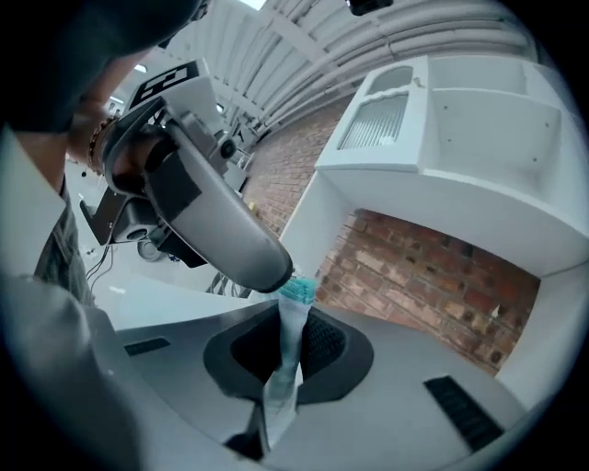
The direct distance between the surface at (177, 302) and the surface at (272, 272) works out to 39 centimeters.
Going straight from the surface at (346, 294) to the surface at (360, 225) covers 30 centimeters.
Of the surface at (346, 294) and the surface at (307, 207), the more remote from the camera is the surface at (346, 294).
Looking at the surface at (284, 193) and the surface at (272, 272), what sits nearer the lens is the surface at (272, 272).
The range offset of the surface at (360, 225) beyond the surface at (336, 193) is 9 centimeters.
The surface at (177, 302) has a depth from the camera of 27 centimeters.
